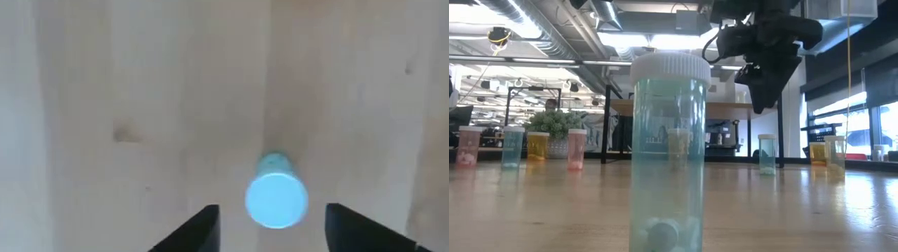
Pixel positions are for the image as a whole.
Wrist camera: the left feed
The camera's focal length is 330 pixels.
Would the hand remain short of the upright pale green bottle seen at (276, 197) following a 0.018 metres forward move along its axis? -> yes
